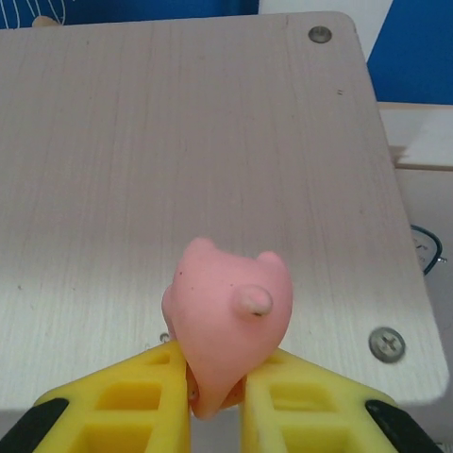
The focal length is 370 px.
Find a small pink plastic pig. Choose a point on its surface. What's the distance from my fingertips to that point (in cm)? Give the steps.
Where the fingertips would meet: pixel (216, 359), depth ≈ 9.4 cm
Small pink plastic pig: pixel (226, 302), depth ≈ 7.0 cm
Forward = object depth − fingertip depth = 7.0 − 9.4 = -2.4 cm
Right of the fingertips ≈ 0.2 cm
Down from the fingertips ≈ -1.9 cm
Total distance = √(forward² + right² + down²) = √((-2.4)² + 0.2² + (-1.9)²) = 3.1 cm
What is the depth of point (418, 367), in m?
0.13
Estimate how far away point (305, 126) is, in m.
0.17
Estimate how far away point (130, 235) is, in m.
0.15
